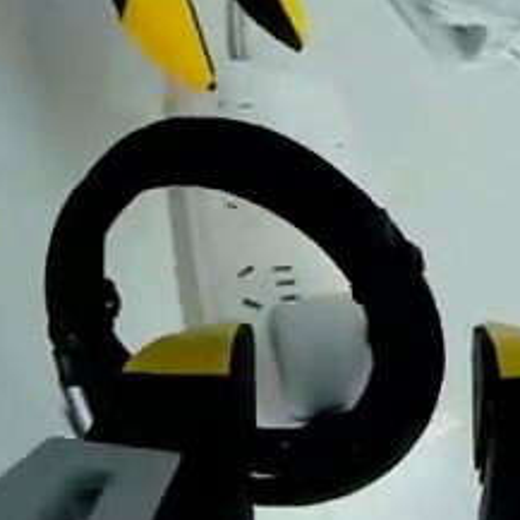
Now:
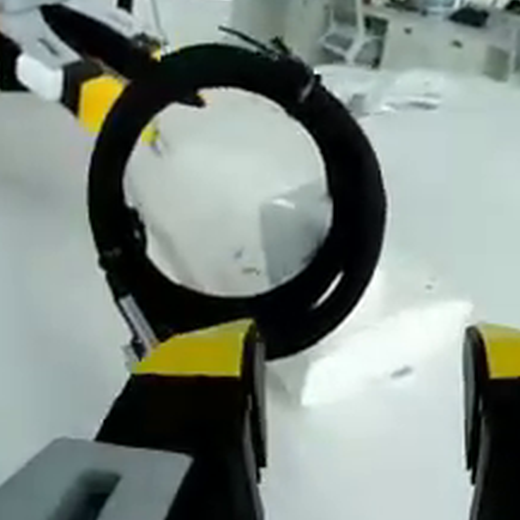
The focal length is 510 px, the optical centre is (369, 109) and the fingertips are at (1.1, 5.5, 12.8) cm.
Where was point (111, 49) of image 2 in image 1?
out of view
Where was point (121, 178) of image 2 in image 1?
[105, 231]
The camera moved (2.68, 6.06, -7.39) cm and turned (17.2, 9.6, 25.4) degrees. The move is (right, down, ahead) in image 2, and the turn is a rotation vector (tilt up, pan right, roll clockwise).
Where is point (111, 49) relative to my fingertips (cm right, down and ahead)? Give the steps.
Same point in image 1: out of view, so can't triangulate
Estimated depth ≈ 27.3 cm
Right of the camera ≈ -15.3 cm
Down from the camera ≈ -3.6 cm
Offset = (right, down, depth) - fingertips = (-15.3, -3.6, 27.3) - (1.1, 5.5, 12.8) = (-16.4, -9.1, 14.5) cm
Would closing now pinch that exact spot? no
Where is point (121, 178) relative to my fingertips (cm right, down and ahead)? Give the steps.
Same point in image 1: (105, 231)
Lens distortion: significant, but it mostly cancels in the depth
With the camera's turn undone = (105, 231) rotated by (-17.2, -9.6, -25.4) degrees = (71, 595)
Disparity in y = 595 - 178 = 417 px
Pixels from centre = 595 - 109 = 486 px
Depth = (focal length * move down - pixels from centre * move ahead) / disparity = (510 * 6.06 - 486 * (-7.39)) / 417 = (3090.6 - (-3591.54)) / 417 = 6682.14 / 417 = 16.0 cm
Right of the camera ≈ -8.6 cm
Down from the camera ≈ 2.4 cm
Offset = (right, down, depth) - fingertips = (-8.6, 2.4, 16.0) - (1.1, 5.5, 12.8) = (-9.7, -3.1, 3.2) cm
Would closing now pinch that exact spot? no
